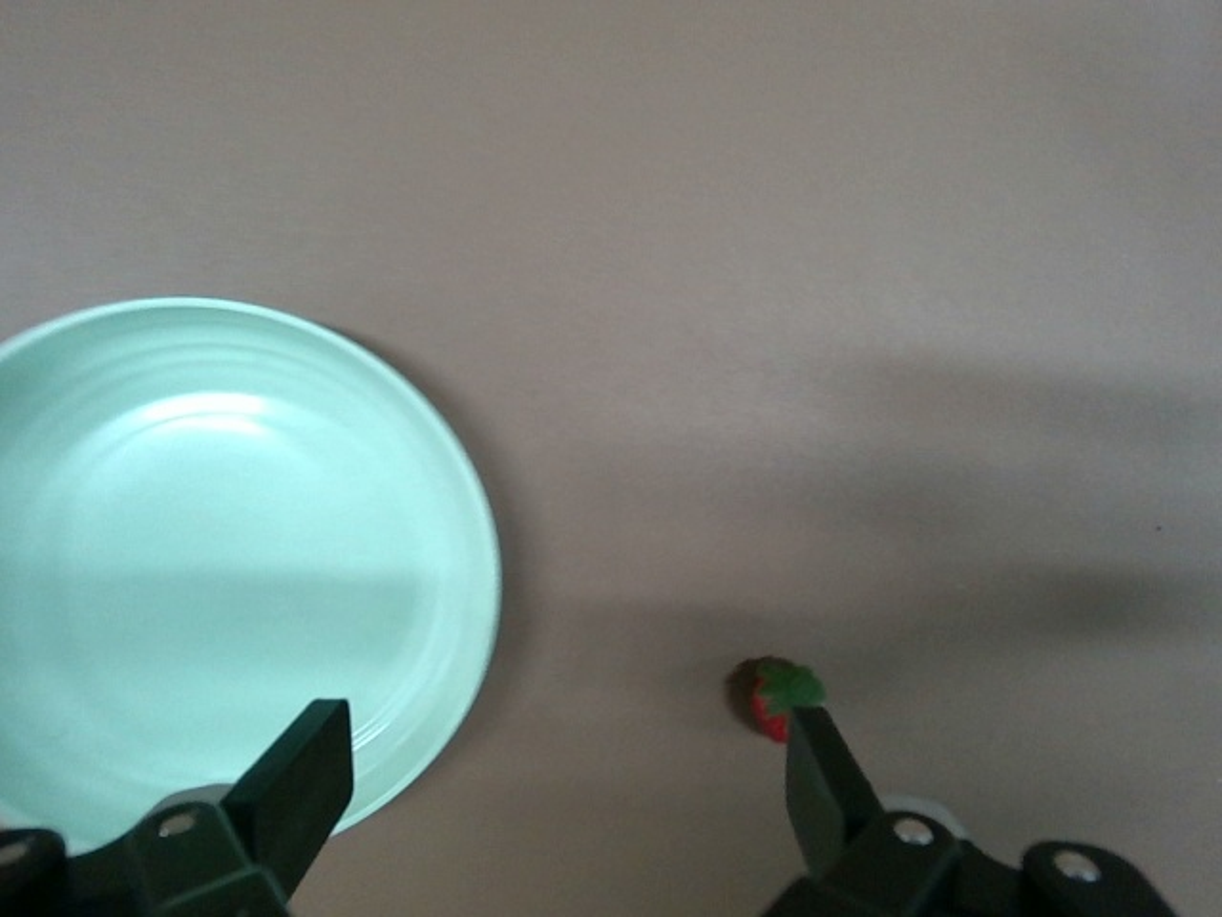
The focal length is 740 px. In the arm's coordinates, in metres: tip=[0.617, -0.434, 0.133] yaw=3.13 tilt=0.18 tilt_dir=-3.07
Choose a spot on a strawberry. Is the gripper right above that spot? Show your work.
Strawberry: at (783, 686)
Where the gripper would land: (530, 600)
Error right in the picture ≈ 0.098 m
Error up in the picture ≈ -0.037 m
Picture right, in the arm's axes = (cos(yaw), sin(yaw)) = (cos(3.13), sin(3.13)) = (-1.000, 0.012)
Picture up, in the arm's axes = (-sin(yaw), cos(yaw)) = (-0.012, -1.000)
Move = error right × picture right + error up × picture up = 0.098 × (-1.000, 0.012) + (-0.037) × (-0.012, -1.000) = (-0.098, 0.038) m
New position = tip + move = (0.617, -0.434) + (-0.098, 0.038) = (0.519, -0.396) m
Length of the move = √((-0.098)² + 0.038²) = 0.105 m
Lined up (within 0.02 m)? 0.105 ≥ 0.02, so no
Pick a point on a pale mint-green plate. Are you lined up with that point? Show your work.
Pale mint-green plate: at (249, 533)
Where the gripper would land: (530, 600)
Error right in the picture ≈ -0.103 m
Error up in the picture ≈ 0.032 m
Picture right, in the arm's axes = (cos(yaw), sin(yaw)) = (cos(3.13), sin(3.13)) = (-1.000, 0.012)
Picture up, in the arm's axes = (-sin(yaw), cos(yaw)) = (-0.012, -1.000)
Move = error right × picture right + error up × picture up = -0.103 × (-1.000, 0.012) + 0.032 × (-0.012, -1.000) = (0.103, -0.033) m
New position = tip + move = (0.617, -0.434) + (0.103, -0.033) = (0.720, -0.467) m
Length of the move = √(0.103² + (-0.033)²) = 0.108 m
Lined up (within 0.02 m)? 0.108 ≥ 0.02, so no
